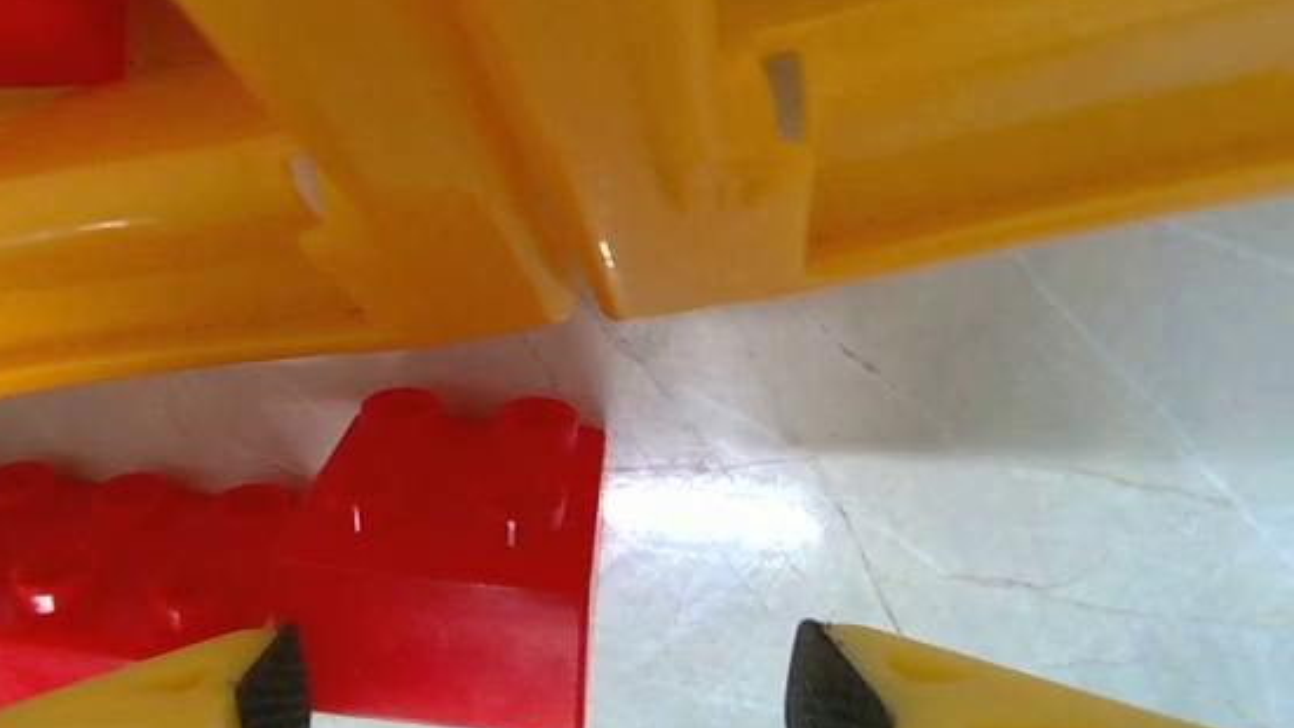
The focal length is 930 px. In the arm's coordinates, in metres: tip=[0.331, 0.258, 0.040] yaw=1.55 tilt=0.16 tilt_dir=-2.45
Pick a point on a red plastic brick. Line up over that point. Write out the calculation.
Red plastic brick: at (435, 560)
Spot straight below the gripper: (546, 673)
Offset right in the image ~ -0.012 m
Offset up in the image ~ 0.011 m
Image right, in the arm's axes = (cos(yaw), sin(yaw)) = (cos(1.55), sin(1.55)) = (0.021, 1.000)
Image up, in the arm's axes = (-sin(yaw), cos(yaw)) = (-1.000, 0.021)
Move = offset right * image right + offset up * image up = -0.012 * (0.021, 1.000) + 0.011 * (-1.000, 0.021) = (-0.011, -0.012) m
Goal = tip + move = (0.331, 0.258) + (-0.011, -0.012) = (0.320, 0.246) m
Distance to move = sqrt((-0.011)**2 + (-0.012)**2) = 0.016 m
Lined up before the move (within 0.02 m)? 0.016 < 0.02, so yes
